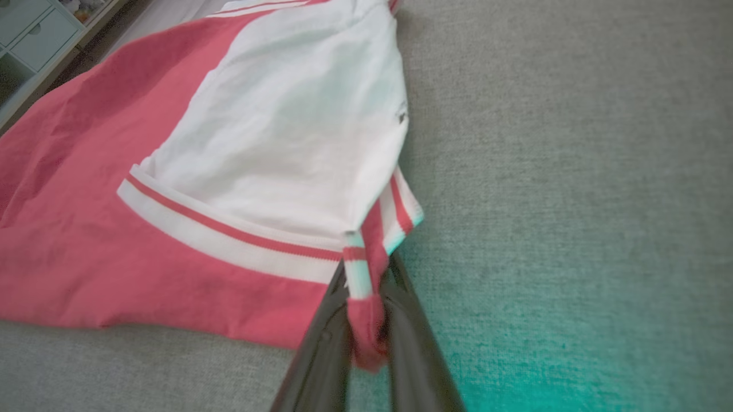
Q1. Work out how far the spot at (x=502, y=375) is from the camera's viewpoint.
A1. 3.2 in, roughly.

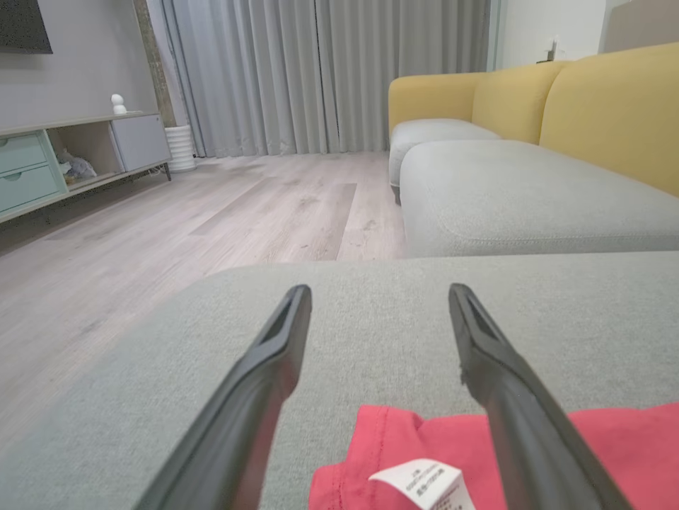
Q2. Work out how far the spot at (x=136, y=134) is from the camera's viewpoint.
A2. 94.4 in, roughly.

